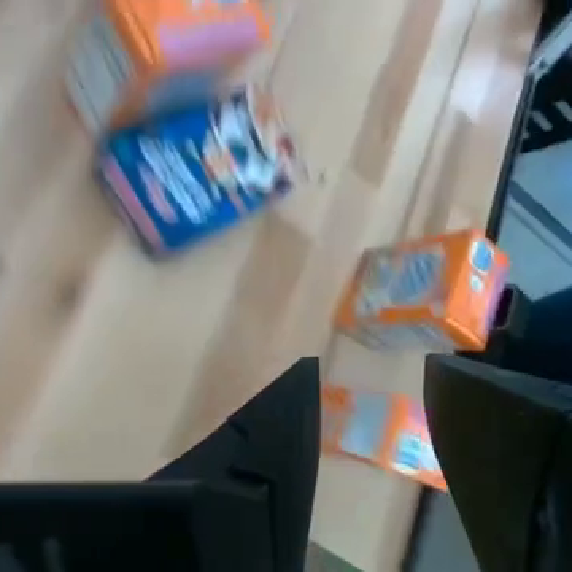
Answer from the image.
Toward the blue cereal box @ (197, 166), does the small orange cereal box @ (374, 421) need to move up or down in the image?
up
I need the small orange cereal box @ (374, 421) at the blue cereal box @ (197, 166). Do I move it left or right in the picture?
left
